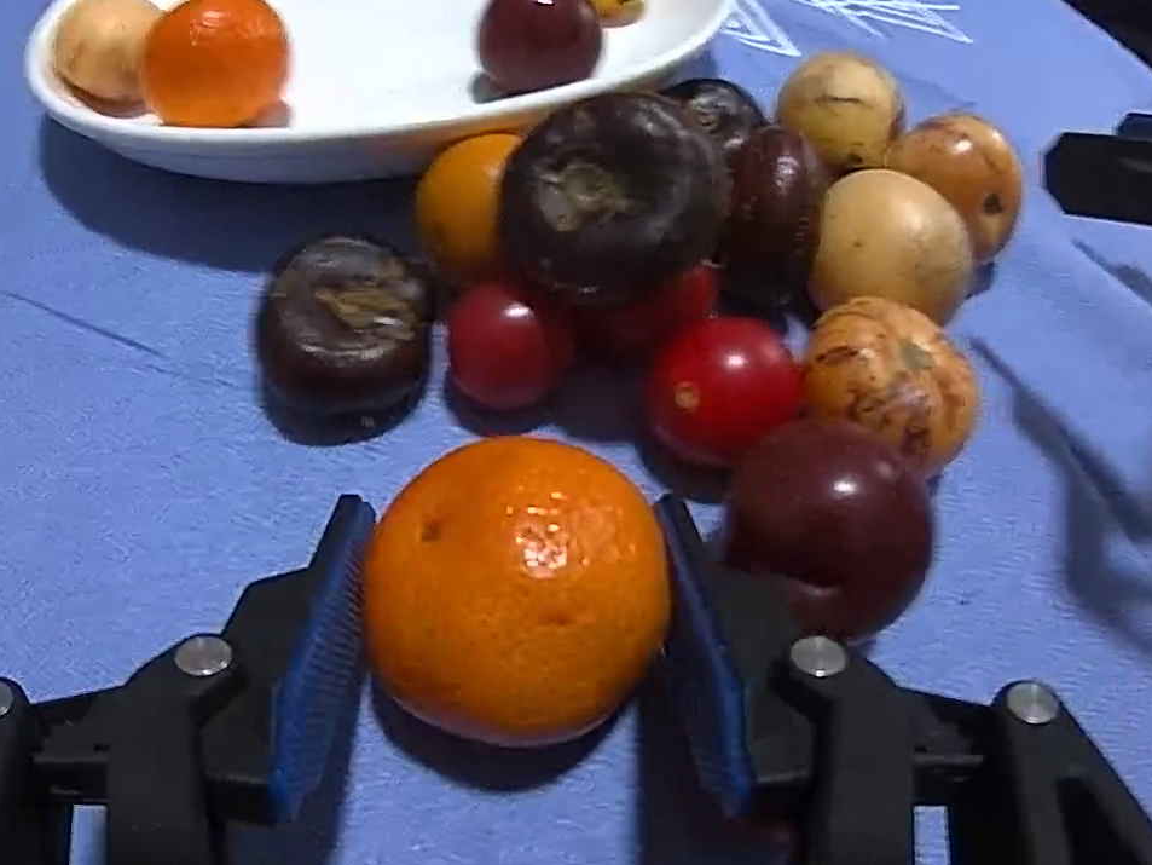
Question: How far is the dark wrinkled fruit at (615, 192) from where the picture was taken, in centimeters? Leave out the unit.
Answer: 12.7

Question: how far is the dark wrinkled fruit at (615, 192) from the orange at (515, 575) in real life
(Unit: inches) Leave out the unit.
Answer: 2.7

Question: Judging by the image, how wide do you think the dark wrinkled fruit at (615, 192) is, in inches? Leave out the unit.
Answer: 1.6

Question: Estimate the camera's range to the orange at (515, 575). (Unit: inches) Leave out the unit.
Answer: 3.7

